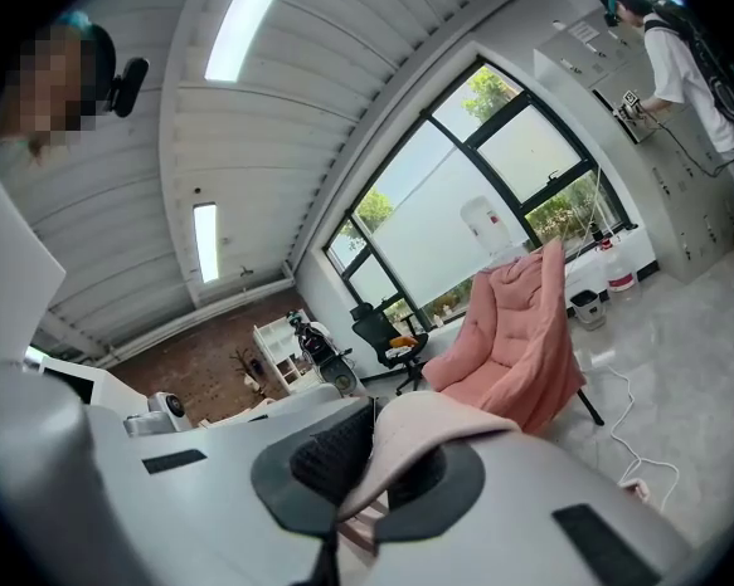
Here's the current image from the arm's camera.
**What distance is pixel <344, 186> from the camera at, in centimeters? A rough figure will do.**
246 cm or so.

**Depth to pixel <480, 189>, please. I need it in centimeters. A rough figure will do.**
The camera is 175 cm from pixel <480, 189>.

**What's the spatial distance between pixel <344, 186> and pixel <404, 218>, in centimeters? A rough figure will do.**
Estimated: 93 cm.

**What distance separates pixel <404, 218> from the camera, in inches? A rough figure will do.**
The depth is 96 in.

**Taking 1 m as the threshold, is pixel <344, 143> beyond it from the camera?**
yes

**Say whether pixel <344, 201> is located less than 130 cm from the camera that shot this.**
no

